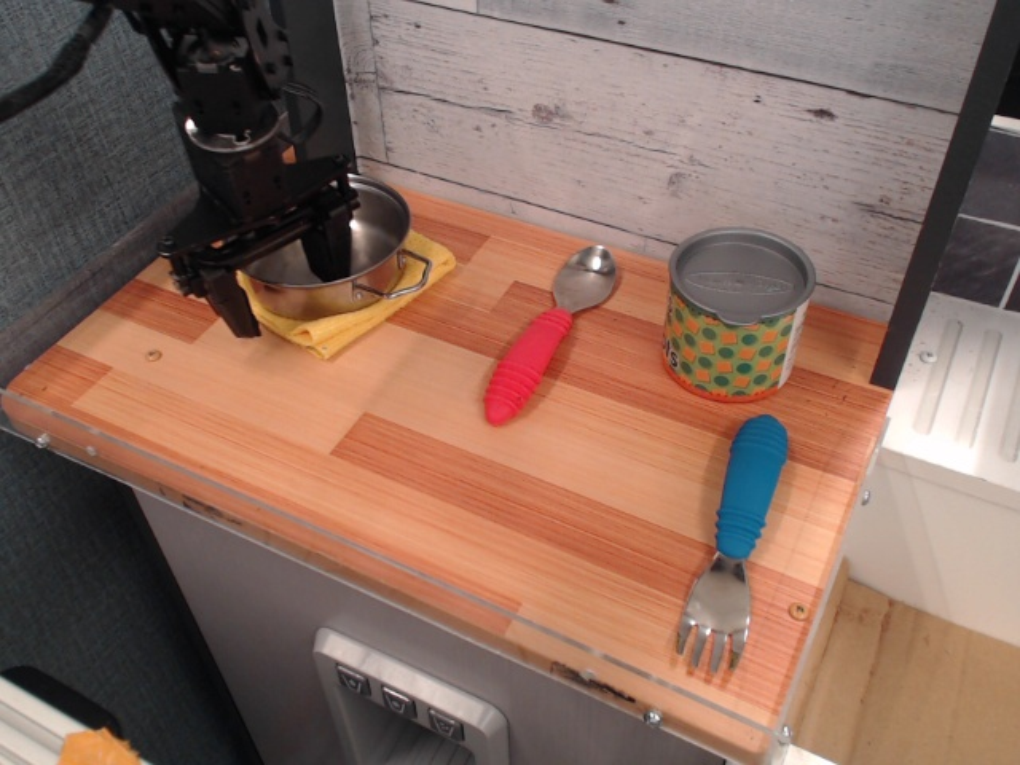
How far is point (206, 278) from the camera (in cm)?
45.0
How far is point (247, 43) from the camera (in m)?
0.402
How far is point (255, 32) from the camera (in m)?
0.382
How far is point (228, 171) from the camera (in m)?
0.426
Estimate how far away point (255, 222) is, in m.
0.451
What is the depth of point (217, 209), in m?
0.456
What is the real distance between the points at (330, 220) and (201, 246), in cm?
6.5
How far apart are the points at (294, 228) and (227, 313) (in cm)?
5.3
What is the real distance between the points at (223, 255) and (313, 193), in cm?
5.4
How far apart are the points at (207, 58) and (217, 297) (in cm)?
11.3
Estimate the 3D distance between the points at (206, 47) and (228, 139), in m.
0.038
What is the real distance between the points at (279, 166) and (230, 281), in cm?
6.0
